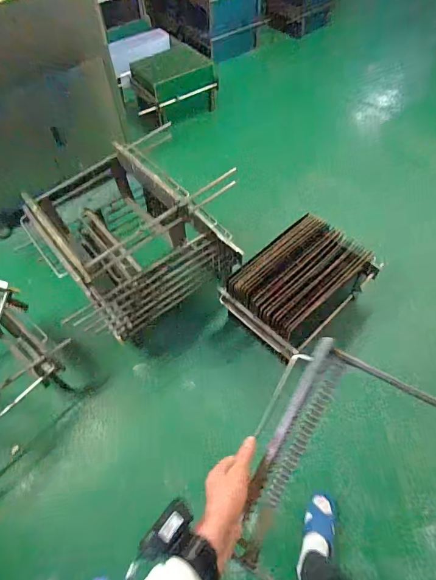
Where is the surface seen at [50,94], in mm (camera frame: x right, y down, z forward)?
(-842, -987, 1834)

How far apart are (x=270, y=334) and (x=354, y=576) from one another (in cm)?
78.5

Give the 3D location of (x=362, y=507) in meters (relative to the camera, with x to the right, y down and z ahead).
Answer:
(0.478, 0.722, 1.208)

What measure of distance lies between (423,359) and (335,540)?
72.1cm

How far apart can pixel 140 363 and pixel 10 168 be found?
4.126 feet

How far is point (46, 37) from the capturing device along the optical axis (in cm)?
166.5

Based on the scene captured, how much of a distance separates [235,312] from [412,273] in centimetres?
75.0

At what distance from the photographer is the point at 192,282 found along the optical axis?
4.787 ft

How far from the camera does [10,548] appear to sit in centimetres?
129.2

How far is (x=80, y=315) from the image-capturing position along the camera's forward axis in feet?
4.192

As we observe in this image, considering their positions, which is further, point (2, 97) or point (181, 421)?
point (2, 97)

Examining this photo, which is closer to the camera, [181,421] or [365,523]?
[365,523]

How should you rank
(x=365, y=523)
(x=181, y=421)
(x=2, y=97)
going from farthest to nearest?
(x=2, y=97), (x=181, y=421), (x=365, y=523)

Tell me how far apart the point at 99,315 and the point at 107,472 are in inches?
24.75

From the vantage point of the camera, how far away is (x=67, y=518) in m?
1.363

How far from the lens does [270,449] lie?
1.882ft

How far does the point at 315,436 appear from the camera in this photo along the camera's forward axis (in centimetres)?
128.2

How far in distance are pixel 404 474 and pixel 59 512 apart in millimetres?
1239

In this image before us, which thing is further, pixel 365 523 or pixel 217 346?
pixel 217 346

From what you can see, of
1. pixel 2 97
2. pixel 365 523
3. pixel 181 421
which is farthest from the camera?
pixel 2 97

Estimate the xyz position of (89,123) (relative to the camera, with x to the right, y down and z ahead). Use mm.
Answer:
(-712, -926, 2023)

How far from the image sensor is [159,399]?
1483mm

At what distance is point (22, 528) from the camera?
1.313 m
